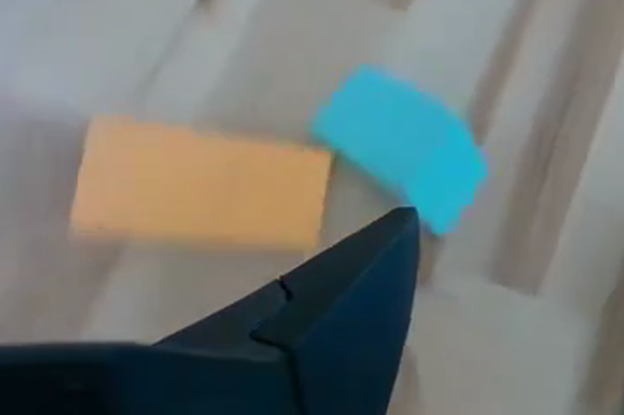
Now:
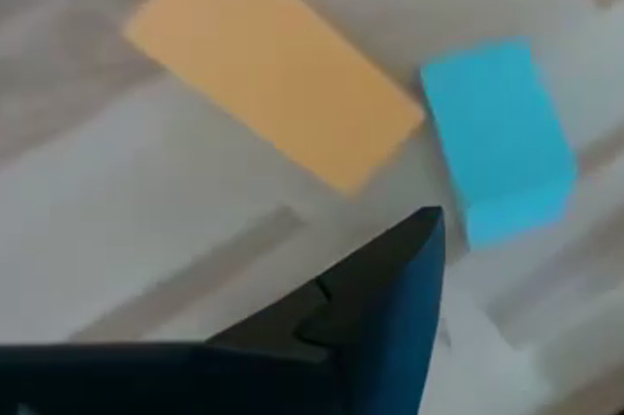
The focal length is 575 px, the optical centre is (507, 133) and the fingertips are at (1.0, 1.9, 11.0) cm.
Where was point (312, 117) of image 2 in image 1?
[251, 206]
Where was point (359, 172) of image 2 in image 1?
[309, 225]
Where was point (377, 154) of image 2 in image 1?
[316, 204]
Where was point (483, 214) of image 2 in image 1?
[420, 192]
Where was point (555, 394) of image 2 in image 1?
[593, 318]
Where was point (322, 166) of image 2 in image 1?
[276, 235]
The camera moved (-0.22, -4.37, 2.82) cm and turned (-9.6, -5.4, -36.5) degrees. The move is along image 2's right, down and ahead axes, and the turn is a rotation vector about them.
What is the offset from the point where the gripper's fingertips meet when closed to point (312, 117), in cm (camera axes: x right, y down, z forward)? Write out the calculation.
Match in image 1: (251, 206)
Lens distortion: small
With the camera's turn undone = (251, 206) rotated by (9.6, 5.4, 36.5) degrees = (343, -32)
Parallax in y = -32 - 117 = -149 px
Pixels from centre = -32 - 133 = -165 px
Depth = (focal length * move down - pixels from centre * move ahead) / parallax = (575 * (-4.37) - (-165) * 2.82) / (-149) = (-2512.75 - (-465.3)) / (-149) = -2047.45 / (-149) = 13.7 cm
Right of the camera = (x - centre x) * depth / focal length = (312 - 507) * 13.7 / 575 = -4.6 cm
Down from the camera = (y - centre y) * depth / focal length = (117 - 133) * 13.7 / 575 = -0.4 cm
Offset = (right, down, depth) - fingertips = (-4.6, -0.4, 13.7) - (1.0, 1.9, 11.0) = (-5.6, -2.3, 2.7) cm
If I closed now, would that point be between the fingertips? no
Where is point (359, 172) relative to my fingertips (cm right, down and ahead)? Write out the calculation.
Match in image 1: (309, 225)
Lens distortion: small
With the camera's turn undone = (309, 225) rotated by (9.6, 5.4, 36.5) degrees = (378, 17)
Parallax in y = 17 - 172 = -155 px
Pixels from centre = 17 - 133 = -116 px
Depth = (focal length * move down - pixels from centre * move ahead) / parallax = (575 * (-4.37) - (-116) * 2.82) / (-155) = (-2512.75 - (-327.12)) / (-155) = -2185.63 / (-155) = 14.1 cm
Right of the camera = (x - centre x) * depth / focal length = (359 - 507) * 14.1 / 575 = -3.6 cm
Down from the camera = (y - centre y) * depth / focal length = (172 - 133) * 14.1 / 575 = 1.0 cm
Offset = (right, down, depth) - fingertips = (-3.6, 1.0, 14.1) - (1.0, 1.9, 11.0) = (-4.6, -0.9, 3.1) cm
If I closed now, would that point be between the fingertips? no
